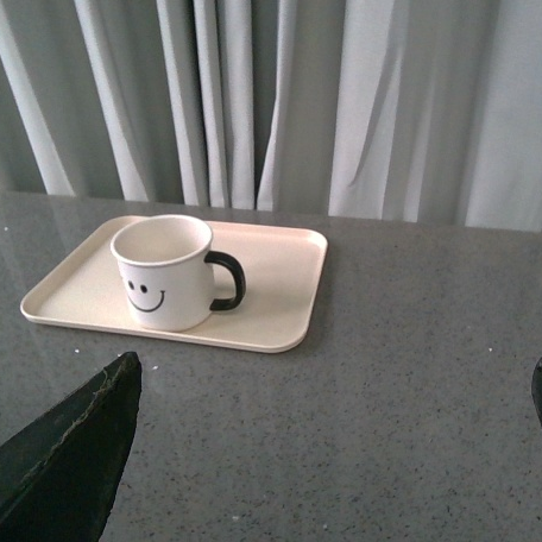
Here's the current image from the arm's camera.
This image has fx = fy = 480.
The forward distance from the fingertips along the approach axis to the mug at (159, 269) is 28.5 cm.
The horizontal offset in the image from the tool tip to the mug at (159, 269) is 13.3 cm left.
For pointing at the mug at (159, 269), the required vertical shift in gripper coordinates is down.
